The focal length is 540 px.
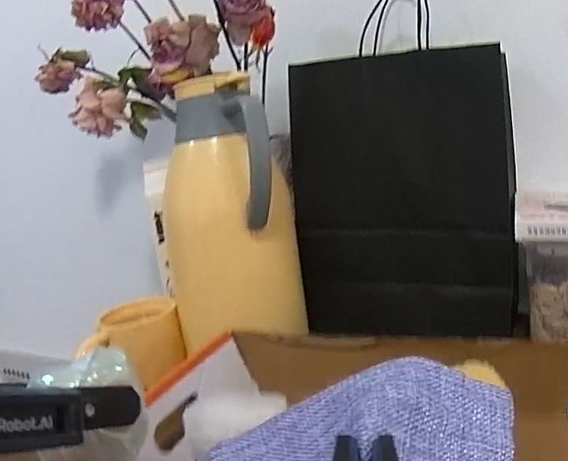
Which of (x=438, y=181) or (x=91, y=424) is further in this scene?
(x=438, y=181)

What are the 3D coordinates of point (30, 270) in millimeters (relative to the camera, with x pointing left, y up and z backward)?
(565, -68, -1104)

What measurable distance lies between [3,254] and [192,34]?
2.750 ft

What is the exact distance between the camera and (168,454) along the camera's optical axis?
0.383 metres

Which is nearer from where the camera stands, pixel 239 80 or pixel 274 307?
pixel 239 80

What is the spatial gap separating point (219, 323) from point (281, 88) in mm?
360

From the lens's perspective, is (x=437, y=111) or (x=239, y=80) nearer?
(x=239, y=80)

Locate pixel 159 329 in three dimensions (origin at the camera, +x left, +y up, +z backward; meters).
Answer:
(0.135, -0.102, -0.565)

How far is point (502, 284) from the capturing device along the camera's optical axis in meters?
0.543

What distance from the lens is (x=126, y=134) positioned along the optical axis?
2.944 feet

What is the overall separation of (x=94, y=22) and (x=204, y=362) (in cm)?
46.7

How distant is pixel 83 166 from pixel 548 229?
0.801m

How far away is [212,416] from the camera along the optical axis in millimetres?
329

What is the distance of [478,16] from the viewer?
606 millimetres

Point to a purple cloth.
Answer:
(398,414)

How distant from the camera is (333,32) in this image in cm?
69.5

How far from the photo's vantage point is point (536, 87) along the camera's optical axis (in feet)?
1.942

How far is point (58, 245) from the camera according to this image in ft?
3.404
